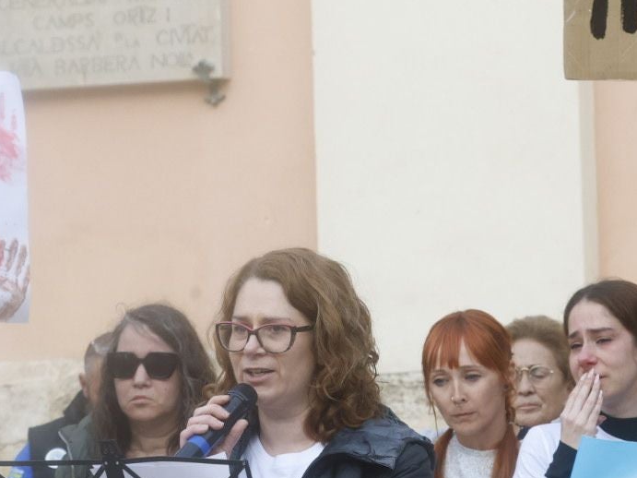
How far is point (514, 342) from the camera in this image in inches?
473

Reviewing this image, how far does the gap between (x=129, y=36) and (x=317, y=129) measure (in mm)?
997

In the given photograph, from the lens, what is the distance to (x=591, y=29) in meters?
11.0

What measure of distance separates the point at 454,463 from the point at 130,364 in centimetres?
136

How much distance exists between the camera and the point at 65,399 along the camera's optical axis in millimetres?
17109

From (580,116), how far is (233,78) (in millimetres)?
1721

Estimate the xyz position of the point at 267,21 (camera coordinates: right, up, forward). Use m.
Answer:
(-0.19, 0.80, 17.18)

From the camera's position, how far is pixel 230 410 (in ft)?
26.5

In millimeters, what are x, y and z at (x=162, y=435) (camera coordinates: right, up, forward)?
(-332, -418, 9968)

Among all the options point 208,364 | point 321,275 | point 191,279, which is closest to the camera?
point 321,275

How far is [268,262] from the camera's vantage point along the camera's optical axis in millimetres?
8605

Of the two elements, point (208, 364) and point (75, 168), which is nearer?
point (208, 364)

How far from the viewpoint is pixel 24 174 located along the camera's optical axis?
38.8 ft

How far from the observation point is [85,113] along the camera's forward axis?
1756cm

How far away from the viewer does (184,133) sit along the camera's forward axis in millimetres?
17327

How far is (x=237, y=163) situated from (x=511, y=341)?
5607mm

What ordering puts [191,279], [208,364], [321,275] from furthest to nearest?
[191,279] > [208,364] > [321,275]

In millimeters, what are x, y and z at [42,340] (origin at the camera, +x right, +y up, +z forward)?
(-1032, -381, 17503)

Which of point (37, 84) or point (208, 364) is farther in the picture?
point (37, 84)

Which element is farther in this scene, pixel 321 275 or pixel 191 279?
pixel 191 279

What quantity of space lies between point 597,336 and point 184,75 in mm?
7265

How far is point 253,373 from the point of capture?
331 inches

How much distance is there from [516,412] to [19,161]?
140cm
